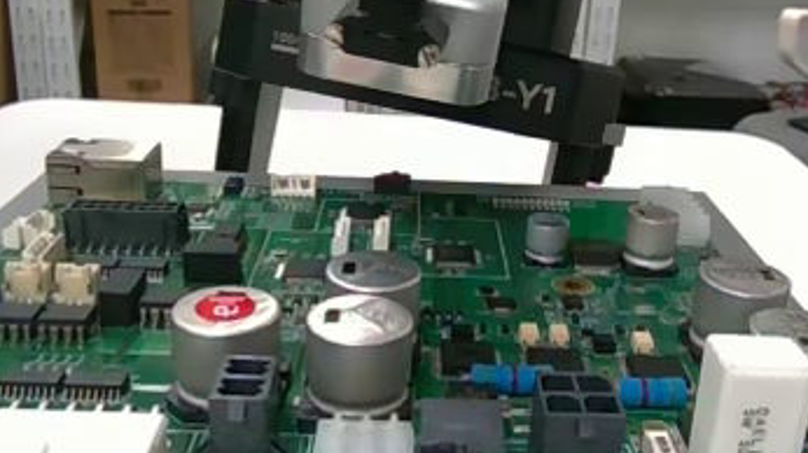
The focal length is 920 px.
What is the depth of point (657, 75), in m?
2.811
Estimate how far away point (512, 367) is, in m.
0.173
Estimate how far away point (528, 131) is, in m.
0.247
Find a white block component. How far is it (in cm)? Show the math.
Position in the image: (750, 412)
Endpoints: (693, 415), (804, 433)
Apparent span = √((804 - 693)² + (433 - 415)²) = 112 px
Physical span ≈ 1.6 cm
Distance from the camera = focal length · physical span / apparent span = 920 · 1.6 / 112 = 13.1 cm
